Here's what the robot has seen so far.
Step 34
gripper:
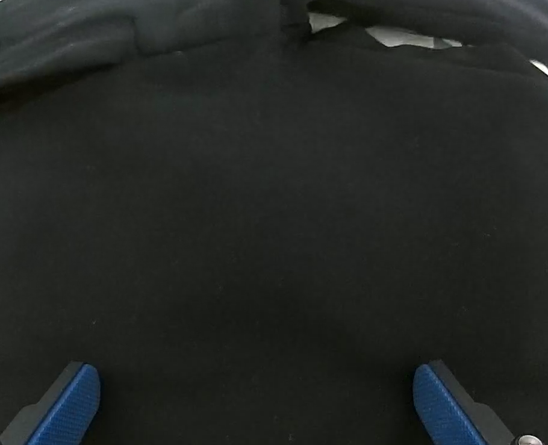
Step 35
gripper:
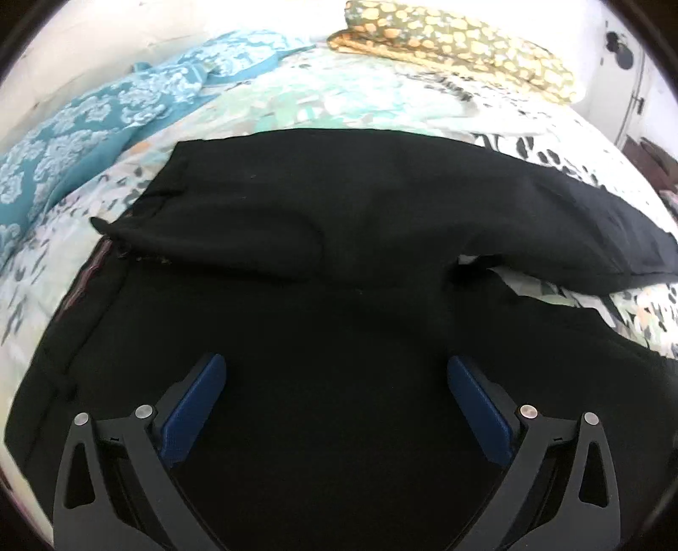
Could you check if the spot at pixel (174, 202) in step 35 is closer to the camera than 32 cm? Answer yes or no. yes
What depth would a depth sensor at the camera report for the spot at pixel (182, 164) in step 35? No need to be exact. About 20 cm from the camera.
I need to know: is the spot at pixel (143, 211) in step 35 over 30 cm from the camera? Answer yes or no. no
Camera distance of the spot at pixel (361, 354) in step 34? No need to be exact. I'd say 9 cm.
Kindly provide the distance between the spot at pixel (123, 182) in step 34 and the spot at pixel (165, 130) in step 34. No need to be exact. Straight line: 2 cm.
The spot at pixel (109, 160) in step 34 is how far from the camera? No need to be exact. I'd estimate 12 cm.
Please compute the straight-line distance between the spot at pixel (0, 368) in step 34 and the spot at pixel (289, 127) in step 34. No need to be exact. Looks like 13 cm.
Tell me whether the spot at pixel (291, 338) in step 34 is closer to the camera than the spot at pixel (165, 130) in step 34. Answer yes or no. yes
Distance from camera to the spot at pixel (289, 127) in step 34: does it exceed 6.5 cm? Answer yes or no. yes
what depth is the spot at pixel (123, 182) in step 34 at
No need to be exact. Its depth is about 11 cm.
